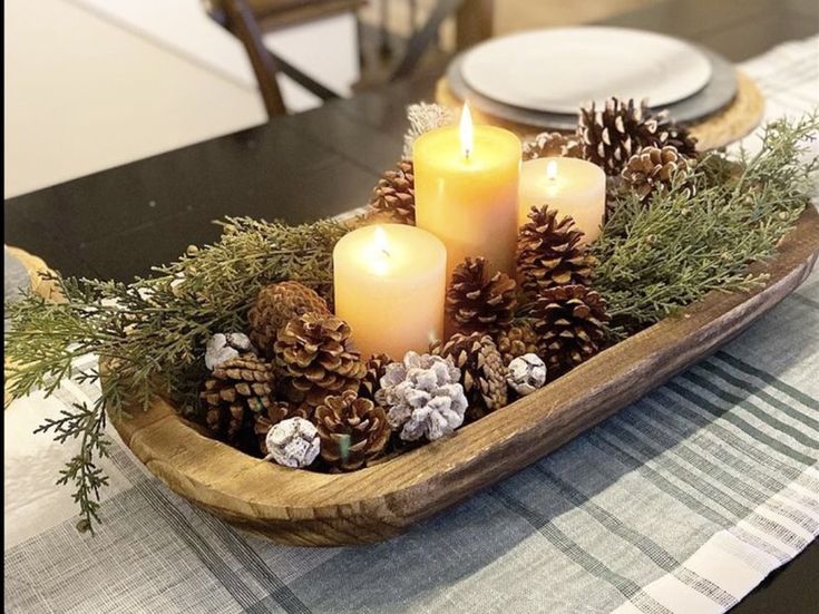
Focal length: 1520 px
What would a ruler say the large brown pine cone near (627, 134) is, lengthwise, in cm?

Approximately 10 cm.

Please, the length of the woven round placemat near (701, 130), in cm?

Approximately 34 cm.

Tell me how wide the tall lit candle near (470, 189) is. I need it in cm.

Approximately 8 cm.

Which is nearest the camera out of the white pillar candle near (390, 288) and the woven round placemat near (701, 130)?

The white pillar candle.

